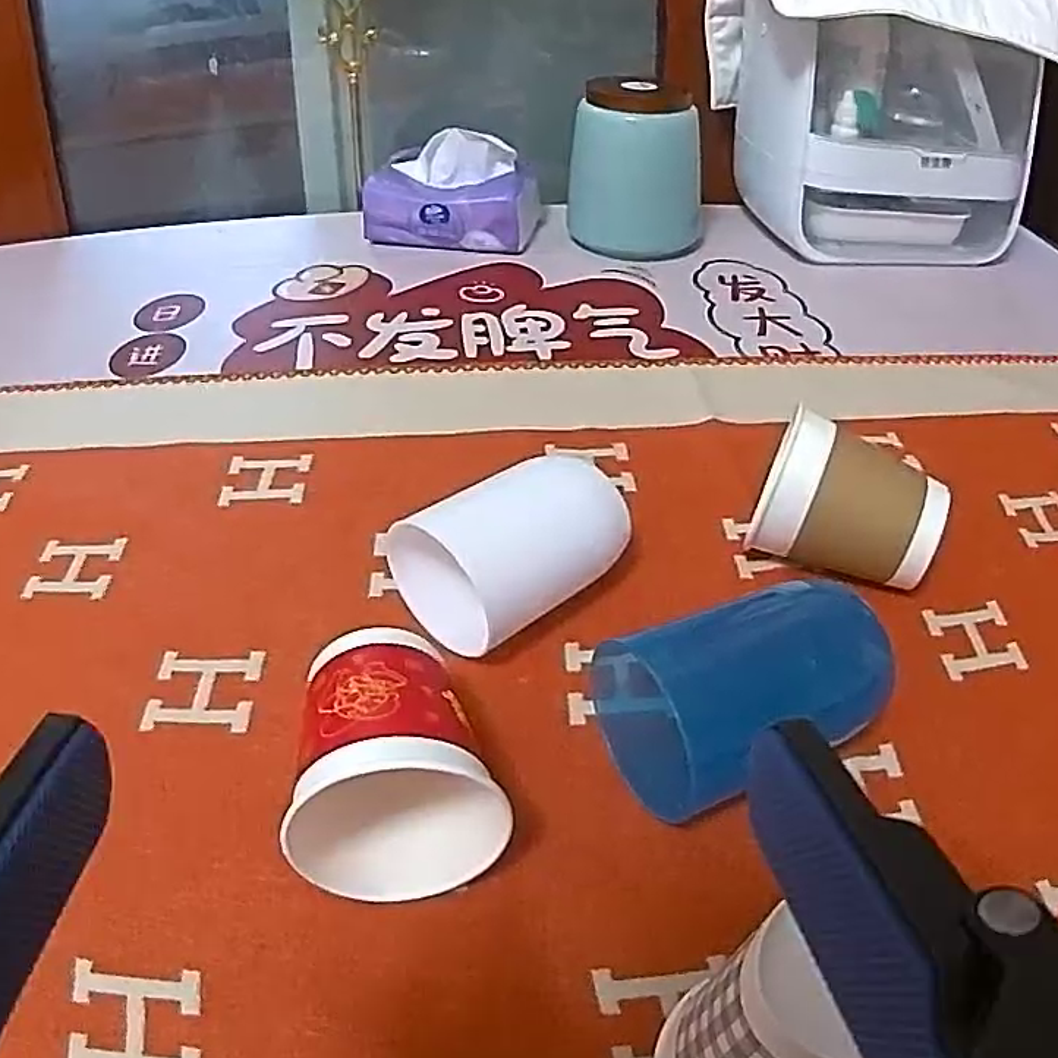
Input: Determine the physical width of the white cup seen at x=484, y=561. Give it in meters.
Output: around 0.061m
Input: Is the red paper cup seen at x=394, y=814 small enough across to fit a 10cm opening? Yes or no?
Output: yes
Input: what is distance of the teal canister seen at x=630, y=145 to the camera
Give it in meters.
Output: around 0.670m
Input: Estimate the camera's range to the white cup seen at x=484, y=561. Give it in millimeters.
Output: around 354mm
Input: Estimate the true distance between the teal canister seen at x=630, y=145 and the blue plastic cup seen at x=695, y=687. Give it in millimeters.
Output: around 511mm
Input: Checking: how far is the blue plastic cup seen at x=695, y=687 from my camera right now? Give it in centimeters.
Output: around 28.4cm
